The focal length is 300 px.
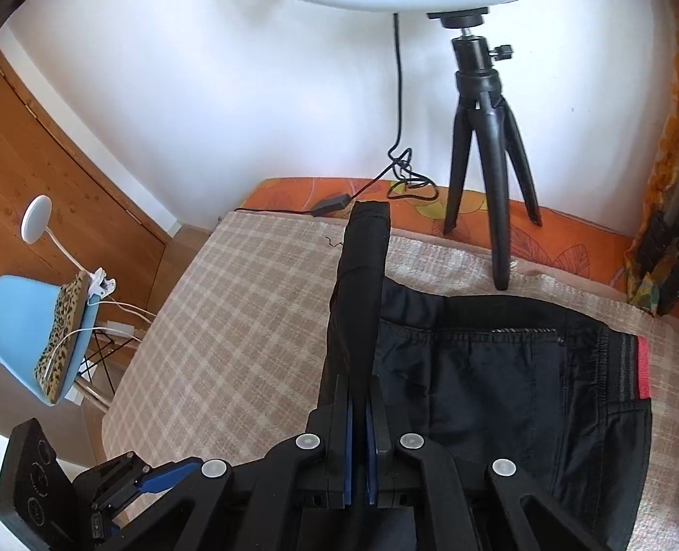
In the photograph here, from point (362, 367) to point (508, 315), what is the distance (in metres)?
0.16

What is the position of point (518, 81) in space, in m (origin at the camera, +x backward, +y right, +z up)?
(-0.187, 0.154, 0.178)

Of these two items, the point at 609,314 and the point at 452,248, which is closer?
the point at 609,314

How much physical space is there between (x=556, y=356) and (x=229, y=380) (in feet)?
1.08

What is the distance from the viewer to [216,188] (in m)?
0.81

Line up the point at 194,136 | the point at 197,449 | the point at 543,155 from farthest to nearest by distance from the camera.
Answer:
the point at 194,136, the point at 197,449, the point at 543,155

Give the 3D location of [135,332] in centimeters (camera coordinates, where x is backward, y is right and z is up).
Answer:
(-79.1, -66.4, -16.6)

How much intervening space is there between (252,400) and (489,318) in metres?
0.25

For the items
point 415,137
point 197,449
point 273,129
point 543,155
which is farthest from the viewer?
point 273,129

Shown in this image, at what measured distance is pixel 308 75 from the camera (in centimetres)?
33.6

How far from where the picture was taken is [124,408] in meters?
0.39

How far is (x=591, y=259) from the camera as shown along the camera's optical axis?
214 millimetres

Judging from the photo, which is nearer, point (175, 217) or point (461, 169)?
point (461, 169)

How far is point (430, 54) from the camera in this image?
228mm

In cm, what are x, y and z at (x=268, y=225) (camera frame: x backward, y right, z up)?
(-44.2, -10.8, 7.7)

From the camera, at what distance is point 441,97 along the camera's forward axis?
10.67 inches

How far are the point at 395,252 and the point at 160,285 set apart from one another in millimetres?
1351

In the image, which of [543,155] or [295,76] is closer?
[543,155]

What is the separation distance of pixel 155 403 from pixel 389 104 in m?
0.52

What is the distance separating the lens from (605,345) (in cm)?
15.4

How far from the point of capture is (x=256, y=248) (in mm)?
428

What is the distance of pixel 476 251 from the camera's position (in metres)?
0.27

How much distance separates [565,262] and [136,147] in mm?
1249
